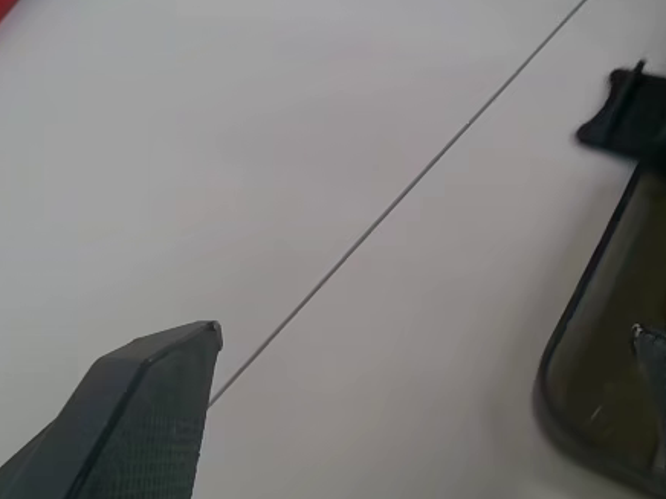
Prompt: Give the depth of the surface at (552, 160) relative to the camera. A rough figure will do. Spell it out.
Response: Fifteen centimetres

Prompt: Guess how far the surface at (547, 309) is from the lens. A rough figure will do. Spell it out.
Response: Thirteen centimetres

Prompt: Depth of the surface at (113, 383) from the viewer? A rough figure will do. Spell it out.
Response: Seven centimetres

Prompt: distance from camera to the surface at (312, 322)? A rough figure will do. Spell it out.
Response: Fourteen centimetres

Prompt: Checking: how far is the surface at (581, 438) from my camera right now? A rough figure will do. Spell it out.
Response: Eleven centimetres

